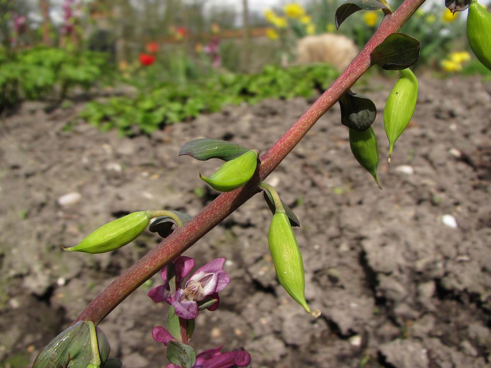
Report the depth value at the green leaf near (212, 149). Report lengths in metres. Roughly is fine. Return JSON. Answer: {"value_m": 0.13}
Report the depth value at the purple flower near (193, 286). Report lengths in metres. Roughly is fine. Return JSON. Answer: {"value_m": 0.14}
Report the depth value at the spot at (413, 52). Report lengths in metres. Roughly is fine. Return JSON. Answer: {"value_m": 0.12}
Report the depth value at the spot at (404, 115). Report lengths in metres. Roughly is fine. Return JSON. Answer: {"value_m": 0.13}
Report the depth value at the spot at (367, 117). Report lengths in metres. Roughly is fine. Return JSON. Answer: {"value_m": 0.14}
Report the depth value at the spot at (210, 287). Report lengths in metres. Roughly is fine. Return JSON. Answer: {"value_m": 0.14}
